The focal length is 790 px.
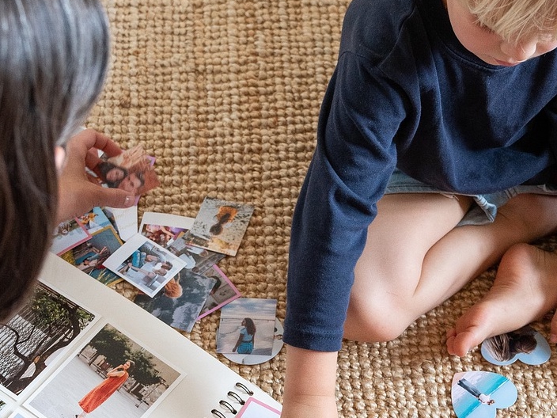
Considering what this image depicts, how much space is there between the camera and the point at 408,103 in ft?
2.52

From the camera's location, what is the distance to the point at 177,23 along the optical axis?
1157 mm

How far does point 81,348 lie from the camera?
0.87 m

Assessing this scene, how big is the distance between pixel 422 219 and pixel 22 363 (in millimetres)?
477

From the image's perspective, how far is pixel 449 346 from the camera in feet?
2.98

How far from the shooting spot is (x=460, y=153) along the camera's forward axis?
2.81 feet

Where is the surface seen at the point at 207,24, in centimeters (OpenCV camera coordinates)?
(-10, -27, 116)

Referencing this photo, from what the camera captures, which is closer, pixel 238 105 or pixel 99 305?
pixel 99 305

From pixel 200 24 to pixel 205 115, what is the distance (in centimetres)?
16

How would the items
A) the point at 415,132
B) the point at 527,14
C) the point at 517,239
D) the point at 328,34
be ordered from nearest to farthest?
the point at 527,14 < the point at 415,132 < the point at 517,239 < the point at 328,34

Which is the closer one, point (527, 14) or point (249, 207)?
point (527, 14)

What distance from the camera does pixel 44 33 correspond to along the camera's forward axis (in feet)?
1.44

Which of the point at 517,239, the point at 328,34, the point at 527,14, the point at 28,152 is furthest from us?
the point at 328,34

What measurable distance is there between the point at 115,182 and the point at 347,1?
445 mm

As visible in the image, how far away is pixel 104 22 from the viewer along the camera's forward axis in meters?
0.48

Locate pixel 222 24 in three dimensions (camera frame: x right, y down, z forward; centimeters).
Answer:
(-8, -27, 116)

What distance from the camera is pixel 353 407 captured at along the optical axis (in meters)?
0.88

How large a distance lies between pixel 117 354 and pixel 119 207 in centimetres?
21

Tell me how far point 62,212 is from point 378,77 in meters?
0.43

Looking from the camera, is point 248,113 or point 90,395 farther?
point 248,113

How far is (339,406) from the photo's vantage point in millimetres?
879

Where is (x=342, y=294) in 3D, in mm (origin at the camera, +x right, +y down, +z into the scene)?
(65, 88, 807)

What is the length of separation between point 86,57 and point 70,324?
486 mm
